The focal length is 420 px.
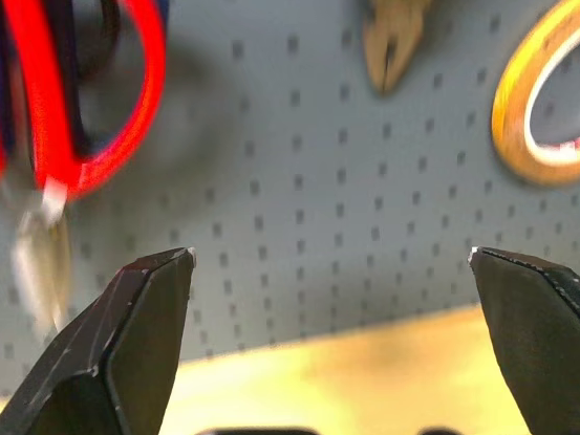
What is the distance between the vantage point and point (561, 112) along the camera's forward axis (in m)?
0.222

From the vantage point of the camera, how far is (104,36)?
0.153 m

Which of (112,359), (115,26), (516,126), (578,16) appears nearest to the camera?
(112,359)

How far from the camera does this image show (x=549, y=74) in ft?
0.682

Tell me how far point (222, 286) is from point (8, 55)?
16.8 centimetres

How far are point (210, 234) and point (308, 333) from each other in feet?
0.400

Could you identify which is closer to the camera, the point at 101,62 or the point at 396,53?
the point at 101,62

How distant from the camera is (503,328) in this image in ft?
0.297

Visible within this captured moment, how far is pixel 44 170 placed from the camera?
153mm

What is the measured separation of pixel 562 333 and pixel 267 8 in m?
0.155

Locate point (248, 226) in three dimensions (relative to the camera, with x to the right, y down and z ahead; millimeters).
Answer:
(-24, 5, 235)

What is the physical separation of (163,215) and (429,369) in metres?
0.212

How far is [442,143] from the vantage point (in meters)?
0.224

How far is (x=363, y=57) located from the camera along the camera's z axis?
0.614 feet

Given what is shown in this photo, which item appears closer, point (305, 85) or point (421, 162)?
point (305, 85)

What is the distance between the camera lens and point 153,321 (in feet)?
0.254

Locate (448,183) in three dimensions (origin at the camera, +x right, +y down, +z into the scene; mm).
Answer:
(94, -20, 242)

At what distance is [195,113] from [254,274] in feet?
0.361

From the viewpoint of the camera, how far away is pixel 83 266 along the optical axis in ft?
0.758

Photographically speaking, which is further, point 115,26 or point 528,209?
point 528,209

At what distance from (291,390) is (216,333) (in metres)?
0.066

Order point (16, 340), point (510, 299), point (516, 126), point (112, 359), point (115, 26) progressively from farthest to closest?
point (16, 340) > point (516, 126) > point (115, 26) > point (510, 299) > point (112, 359)

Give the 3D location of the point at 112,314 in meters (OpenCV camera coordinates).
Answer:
(-0.030, 0.016, 0.070)
